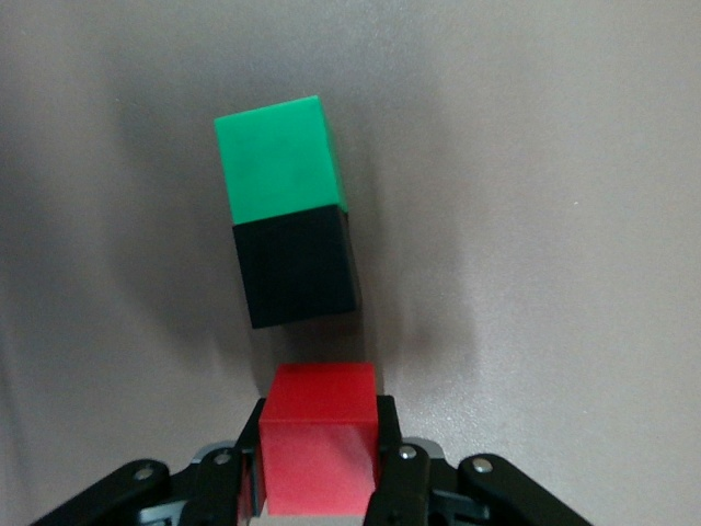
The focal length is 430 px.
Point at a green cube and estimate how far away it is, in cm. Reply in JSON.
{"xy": [278, 158], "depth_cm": 13.4}
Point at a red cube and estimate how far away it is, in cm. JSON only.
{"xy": [318, 422], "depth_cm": 12.5}
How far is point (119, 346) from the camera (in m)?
0.176
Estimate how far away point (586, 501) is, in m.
0.168
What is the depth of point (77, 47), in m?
0.171
